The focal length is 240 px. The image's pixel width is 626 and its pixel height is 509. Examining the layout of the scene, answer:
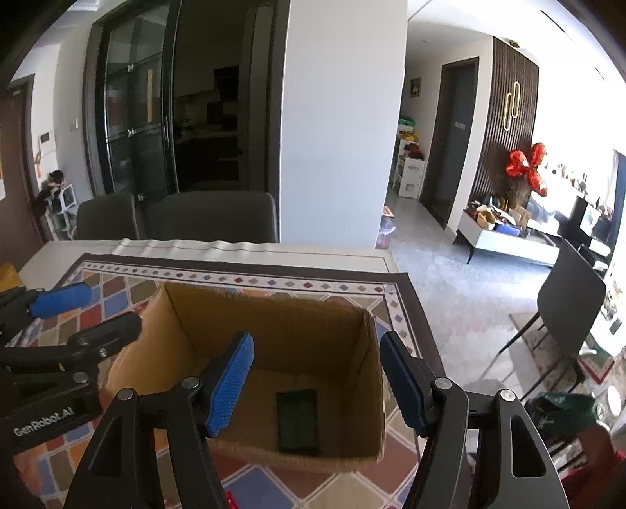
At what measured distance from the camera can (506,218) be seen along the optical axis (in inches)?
66.12

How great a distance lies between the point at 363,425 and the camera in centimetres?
18.1

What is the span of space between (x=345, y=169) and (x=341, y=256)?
79.5cm

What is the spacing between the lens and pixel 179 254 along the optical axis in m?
0.540

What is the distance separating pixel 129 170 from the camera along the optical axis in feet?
4.103

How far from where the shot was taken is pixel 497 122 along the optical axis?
1.435 metres

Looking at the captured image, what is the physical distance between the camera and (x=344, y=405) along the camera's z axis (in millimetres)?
271

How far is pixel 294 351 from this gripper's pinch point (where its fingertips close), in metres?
0.163

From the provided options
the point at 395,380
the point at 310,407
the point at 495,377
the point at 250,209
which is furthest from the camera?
the point at 495,377

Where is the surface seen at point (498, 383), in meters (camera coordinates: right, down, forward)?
(1.085, 0.681, 1.016)

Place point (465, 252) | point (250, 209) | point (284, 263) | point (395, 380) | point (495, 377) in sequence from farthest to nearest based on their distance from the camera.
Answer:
point (465, 252), point (495, 377), point (250, 209), point (284, 263), point (395, 380)

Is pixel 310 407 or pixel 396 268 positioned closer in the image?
pixel 310 407

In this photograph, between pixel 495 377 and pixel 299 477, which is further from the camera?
pixel 495 377

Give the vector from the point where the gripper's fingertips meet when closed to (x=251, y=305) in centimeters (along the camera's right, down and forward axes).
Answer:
(-6.7, 0.0, 10.9)

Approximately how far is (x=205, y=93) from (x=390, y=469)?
12.971 ft

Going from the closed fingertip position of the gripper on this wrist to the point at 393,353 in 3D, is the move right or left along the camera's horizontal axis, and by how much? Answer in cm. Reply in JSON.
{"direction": "right", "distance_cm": 3.2}

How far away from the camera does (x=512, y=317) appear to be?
1398 mm

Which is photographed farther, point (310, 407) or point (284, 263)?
point (284, 263)

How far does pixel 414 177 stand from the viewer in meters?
3.032

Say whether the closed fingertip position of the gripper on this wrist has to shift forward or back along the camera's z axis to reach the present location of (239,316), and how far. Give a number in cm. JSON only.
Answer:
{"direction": "forward", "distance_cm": 12.0}

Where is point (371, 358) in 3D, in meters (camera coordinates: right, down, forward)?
(0.049, 0.079, 0.200)

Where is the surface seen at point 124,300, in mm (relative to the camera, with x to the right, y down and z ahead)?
(-411, 65, 394)

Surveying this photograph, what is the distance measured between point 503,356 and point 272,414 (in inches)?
63.16

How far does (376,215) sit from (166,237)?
1.117m

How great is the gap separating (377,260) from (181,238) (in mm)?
533

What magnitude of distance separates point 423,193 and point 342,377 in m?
3.374

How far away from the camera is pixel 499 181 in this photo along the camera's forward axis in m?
1.767
